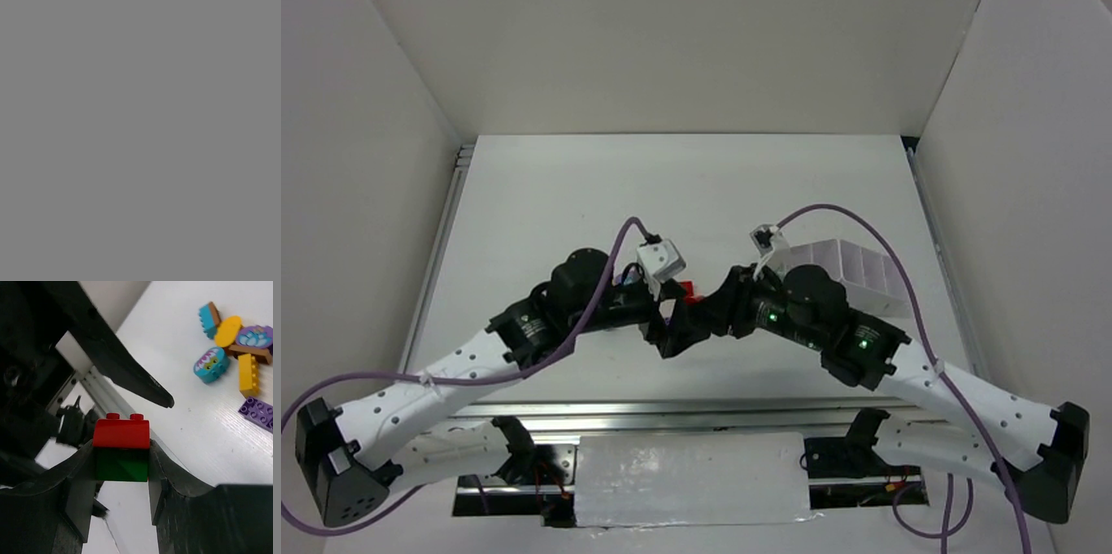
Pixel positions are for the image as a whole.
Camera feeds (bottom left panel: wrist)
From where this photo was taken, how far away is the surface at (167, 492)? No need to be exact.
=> 6 cm
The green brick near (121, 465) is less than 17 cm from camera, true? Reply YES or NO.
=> YES
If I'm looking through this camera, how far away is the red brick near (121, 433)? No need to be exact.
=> 13 cm
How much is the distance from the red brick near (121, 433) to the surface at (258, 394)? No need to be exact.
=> 32 cm
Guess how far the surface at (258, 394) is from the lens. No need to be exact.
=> 36 cm
